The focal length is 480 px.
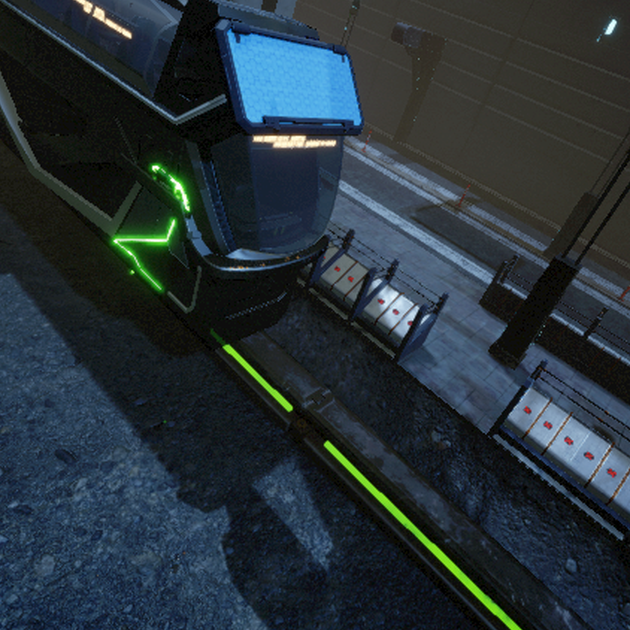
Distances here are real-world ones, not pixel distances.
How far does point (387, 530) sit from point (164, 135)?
6563mm

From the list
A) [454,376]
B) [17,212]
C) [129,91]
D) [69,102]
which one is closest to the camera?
[129,91]

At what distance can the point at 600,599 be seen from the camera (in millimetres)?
7175

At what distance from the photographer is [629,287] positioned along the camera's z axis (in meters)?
14.6

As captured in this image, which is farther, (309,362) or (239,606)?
(309,362)

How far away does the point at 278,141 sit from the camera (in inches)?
252

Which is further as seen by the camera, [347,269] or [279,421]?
[347,269]

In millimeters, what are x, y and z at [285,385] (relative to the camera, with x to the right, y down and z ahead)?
(-470, 1153, 8179)

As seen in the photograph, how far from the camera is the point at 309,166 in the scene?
316 inches

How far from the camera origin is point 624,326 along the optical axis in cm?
1341

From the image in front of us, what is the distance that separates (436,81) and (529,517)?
19.7 m

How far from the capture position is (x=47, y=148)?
894cm

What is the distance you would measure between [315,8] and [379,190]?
14507mm

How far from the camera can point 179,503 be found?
22.7 feet

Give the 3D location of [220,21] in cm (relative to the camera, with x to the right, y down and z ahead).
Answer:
(-112, -348, 541)

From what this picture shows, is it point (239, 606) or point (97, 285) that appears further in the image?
point (97, 285)

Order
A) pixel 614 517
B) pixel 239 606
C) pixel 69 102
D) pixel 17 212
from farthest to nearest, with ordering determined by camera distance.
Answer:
pixel 17 212 → pixel 69 102 → pixel 614 517 → pixel 239 606

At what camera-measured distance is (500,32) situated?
18759 mm

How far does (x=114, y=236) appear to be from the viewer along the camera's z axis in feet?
28.8

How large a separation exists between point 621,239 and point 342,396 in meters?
15.7

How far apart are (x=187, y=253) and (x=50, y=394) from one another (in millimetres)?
3001

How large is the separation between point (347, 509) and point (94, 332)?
535cm

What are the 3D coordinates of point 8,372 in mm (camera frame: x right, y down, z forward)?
(-4726, 848, 7711)
